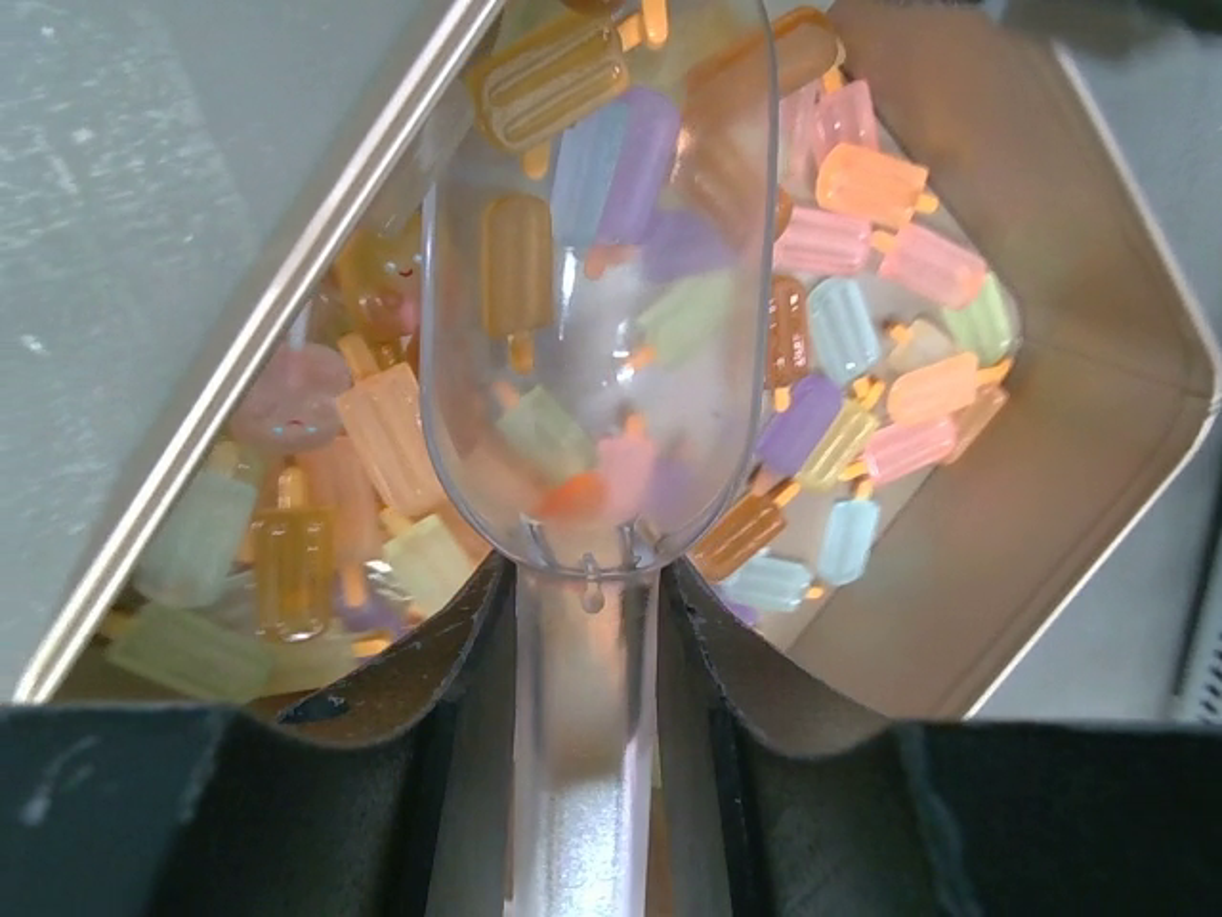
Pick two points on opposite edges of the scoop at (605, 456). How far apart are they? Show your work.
Real span: about 6.1 cm
Edges: (430, 453), (748, 459)
Apparent span = sqrt((748 - 430)^2 + (459 - 453)^2) = 318 px
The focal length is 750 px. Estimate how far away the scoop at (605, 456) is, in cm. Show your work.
Depth = focal length * real span / apparent span = 750 * 6.1 / 318 = 14.4 cm
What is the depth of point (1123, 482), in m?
0.180
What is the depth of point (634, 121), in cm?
14.0
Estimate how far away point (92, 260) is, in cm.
13.0
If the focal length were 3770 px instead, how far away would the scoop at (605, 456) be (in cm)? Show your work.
Depth = focal length * real span / apparent span = 3770 * 6.1 / 318 = 72.3 cm
